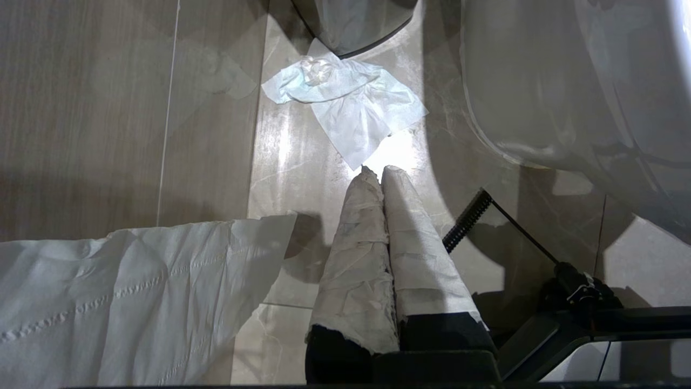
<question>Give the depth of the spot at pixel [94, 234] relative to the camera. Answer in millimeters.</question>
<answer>The camera is 253mm from the spot at pixel [94, 234].</answer>
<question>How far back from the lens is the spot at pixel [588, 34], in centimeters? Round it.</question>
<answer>Looks like 26cm.</answer>
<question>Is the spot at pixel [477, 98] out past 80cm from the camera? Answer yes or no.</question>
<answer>No</answer>
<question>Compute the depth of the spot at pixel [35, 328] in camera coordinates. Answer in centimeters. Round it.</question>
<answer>It's roughly 9cm from the lens.</answer>
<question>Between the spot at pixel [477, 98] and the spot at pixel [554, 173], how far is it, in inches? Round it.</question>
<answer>Around 8in.</answer>
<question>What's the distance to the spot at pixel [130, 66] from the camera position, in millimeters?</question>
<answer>The camera is 267mm from the spot at pixel [130, 66].</answer>
